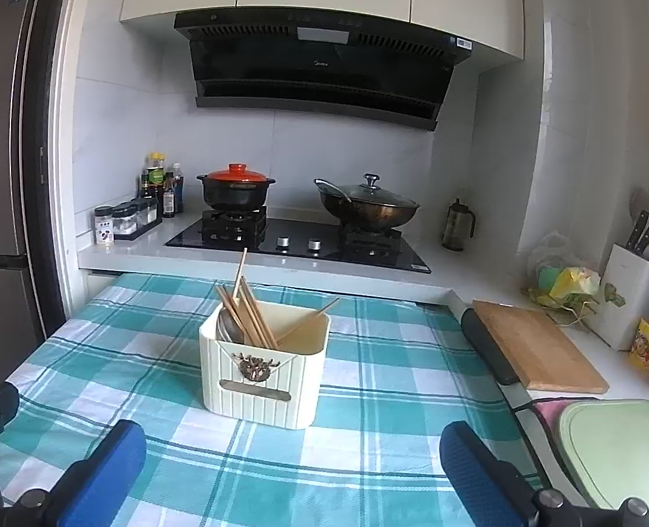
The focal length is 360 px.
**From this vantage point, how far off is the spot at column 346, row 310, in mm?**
About 825 mm.

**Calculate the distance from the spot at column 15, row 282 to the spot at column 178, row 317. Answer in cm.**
About 66.1 cm.

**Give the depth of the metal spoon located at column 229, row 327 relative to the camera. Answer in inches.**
About 19.8 in.

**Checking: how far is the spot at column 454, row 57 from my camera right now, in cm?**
About 95.8 cm.

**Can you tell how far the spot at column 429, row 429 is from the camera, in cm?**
About 47.7 cm.

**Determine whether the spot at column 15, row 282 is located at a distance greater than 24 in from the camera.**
Yes.

